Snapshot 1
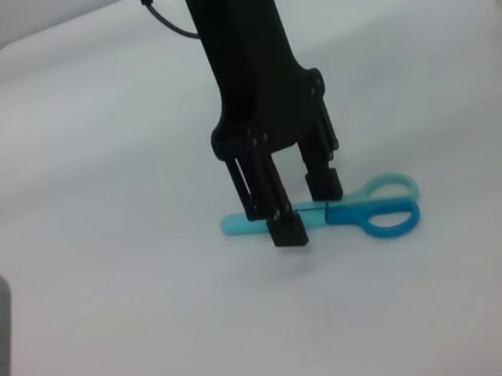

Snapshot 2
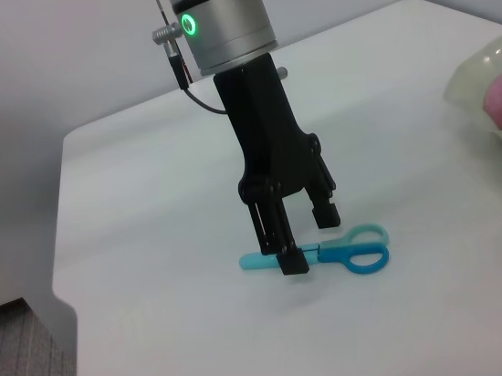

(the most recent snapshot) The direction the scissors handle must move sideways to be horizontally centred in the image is left.
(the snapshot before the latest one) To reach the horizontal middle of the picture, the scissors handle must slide left.
